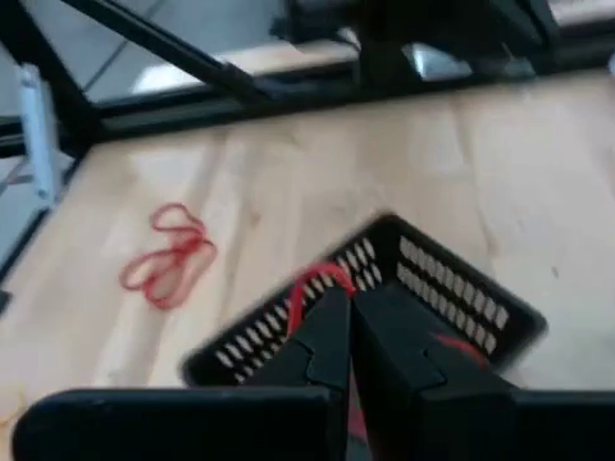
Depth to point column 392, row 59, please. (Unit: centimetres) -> ~40.7 centimetres.
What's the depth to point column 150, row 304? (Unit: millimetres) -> ~323 millimetres.
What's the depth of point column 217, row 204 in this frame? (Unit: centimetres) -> ~38.6 centimetres.
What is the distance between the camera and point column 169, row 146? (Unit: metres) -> ~0.475 metres.
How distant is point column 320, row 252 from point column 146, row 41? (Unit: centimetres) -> ~28.6 centimetres.
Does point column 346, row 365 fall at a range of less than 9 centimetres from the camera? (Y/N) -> Y.
